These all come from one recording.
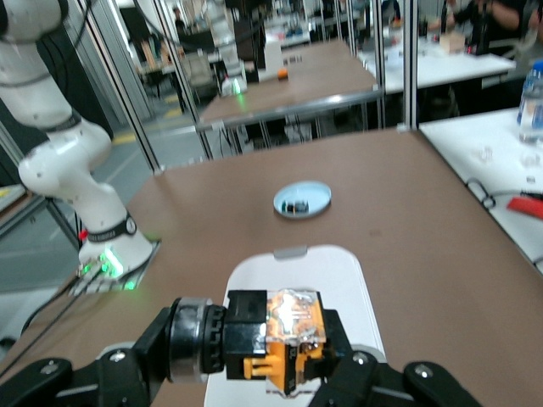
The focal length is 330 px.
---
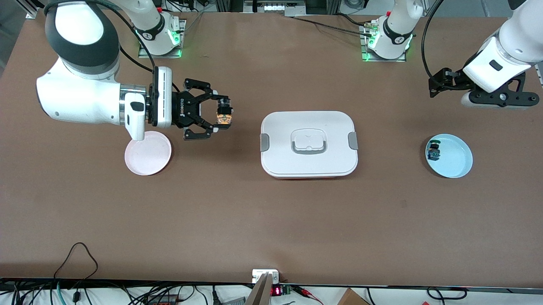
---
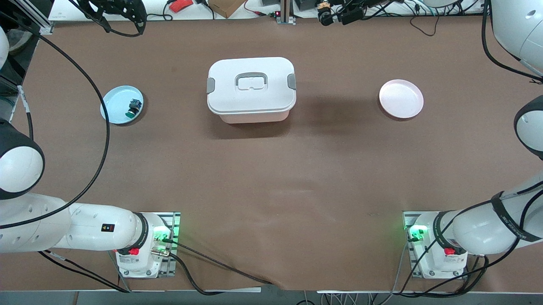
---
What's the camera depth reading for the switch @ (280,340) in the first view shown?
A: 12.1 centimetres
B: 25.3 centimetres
A: 12.1 centimetres
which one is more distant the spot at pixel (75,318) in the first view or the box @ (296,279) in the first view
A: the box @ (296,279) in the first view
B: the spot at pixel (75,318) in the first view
B: the spot at pixel (75,318) in the first view
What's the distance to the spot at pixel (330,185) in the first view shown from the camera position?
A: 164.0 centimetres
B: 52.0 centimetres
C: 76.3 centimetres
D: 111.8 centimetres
D: 111.8 centimetres
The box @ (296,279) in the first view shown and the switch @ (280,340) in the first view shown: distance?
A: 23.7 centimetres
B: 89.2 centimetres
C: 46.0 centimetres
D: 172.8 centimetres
C: 46.0 centimetres
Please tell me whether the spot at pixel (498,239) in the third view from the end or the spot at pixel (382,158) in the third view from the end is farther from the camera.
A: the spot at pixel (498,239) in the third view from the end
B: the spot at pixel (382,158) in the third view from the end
B: the spot at pixel (382,158) in the third view from the end
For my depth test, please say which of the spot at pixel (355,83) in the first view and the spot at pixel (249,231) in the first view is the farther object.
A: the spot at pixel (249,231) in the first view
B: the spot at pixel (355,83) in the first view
B: the spot at pixel (355,83) in the first view
